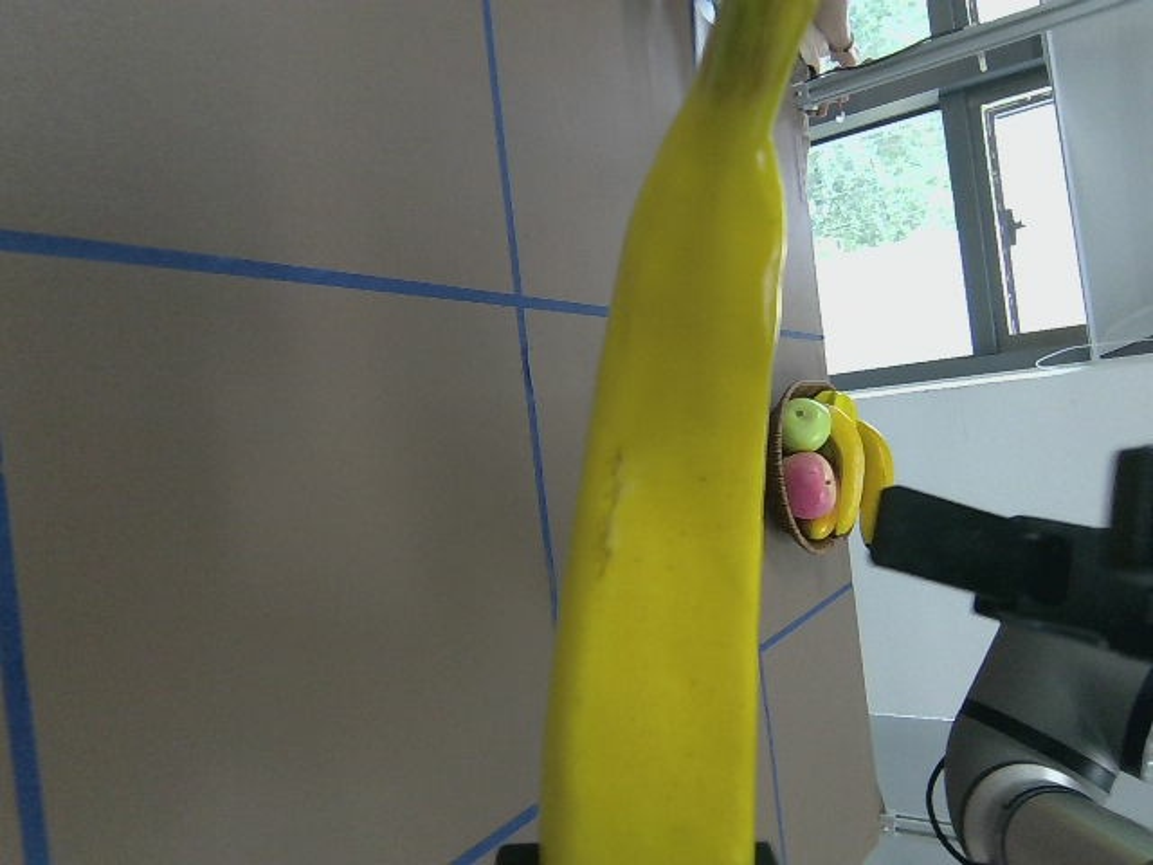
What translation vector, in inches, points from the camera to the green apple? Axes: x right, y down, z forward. (11.6, -0.7, 42.2)
